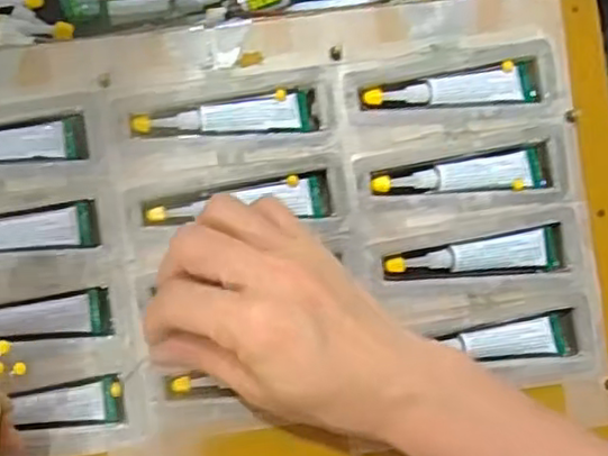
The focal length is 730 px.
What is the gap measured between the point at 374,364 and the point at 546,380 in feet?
0.399

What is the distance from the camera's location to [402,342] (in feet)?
1.001

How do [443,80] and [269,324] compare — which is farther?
[443,80]

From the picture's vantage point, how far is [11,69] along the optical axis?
0.328 m

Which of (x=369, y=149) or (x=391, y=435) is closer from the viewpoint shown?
(x=391, y=435)

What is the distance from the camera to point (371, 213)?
36.2cm

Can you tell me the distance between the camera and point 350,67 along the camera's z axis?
365mm

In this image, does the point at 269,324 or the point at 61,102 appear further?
the point at 61,102

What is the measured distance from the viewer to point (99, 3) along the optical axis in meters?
0.368

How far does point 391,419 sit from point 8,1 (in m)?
0.273

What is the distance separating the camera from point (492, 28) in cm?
38.3

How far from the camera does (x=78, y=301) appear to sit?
12.92 inches

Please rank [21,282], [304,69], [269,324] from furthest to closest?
1. [304,69]
2. [21,282]
3. [269,324]

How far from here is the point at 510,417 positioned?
306mm

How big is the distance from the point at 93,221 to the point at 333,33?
14.5cm

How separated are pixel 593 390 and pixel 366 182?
0.151 metres

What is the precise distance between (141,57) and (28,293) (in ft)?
0.399

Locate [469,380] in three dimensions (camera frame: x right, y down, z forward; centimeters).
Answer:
(6.6, 6.2, 30.6)

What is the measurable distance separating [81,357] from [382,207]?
0.525 feet

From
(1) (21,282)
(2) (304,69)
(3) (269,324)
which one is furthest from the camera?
(2) (304,69)

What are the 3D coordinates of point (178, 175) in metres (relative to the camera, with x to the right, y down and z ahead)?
(-0.059, -0.024, 0.342)

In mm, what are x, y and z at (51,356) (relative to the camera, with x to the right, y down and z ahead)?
(-117, 59, 323)

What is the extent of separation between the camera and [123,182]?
0.335m
